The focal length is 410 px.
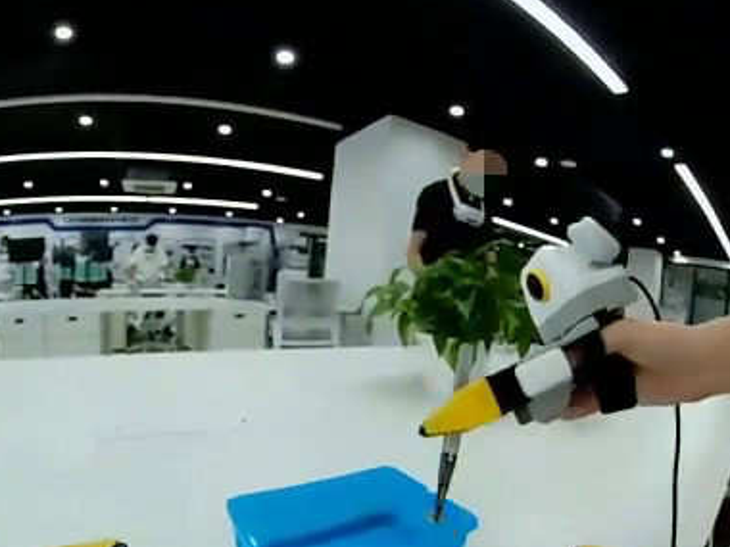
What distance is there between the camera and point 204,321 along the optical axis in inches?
110.62

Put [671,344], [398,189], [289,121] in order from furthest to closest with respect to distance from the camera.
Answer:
[289,121] > [398,189] > [671,344]

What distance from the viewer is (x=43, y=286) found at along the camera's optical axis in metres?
4.068

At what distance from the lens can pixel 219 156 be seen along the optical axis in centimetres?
492.5

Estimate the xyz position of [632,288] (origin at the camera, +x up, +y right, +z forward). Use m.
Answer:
(-0.002, 0.192, 0.247)

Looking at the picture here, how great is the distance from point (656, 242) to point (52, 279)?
807.3 centimetres

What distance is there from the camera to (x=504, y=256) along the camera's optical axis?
0.808 m

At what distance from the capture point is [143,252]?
15.956 feet

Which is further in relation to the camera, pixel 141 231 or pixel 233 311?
pixel 141 231

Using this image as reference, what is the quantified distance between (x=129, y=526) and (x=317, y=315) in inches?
115.46

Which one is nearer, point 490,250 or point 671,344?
point 671,344

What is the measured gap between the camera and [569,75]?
2552 mm

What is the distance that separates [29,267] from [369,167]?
173.48 inches

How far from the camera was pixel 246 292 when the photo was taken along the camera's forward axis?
340.8cm

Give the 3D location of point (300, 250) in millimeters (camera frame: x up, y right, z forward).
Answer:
(335, -895, 5662)

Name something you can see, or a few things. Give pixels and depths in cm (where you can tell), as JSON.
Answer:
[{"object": "plant", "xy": [458, 298], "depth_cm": 74.1}, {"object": "tweezers", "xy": [446, 476]}, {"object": "blue container", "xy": [350, 546], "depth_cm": 28.8}]

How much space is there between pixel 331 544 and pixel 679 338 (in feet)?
1.049

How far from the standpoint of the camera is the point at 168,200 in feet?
17.434
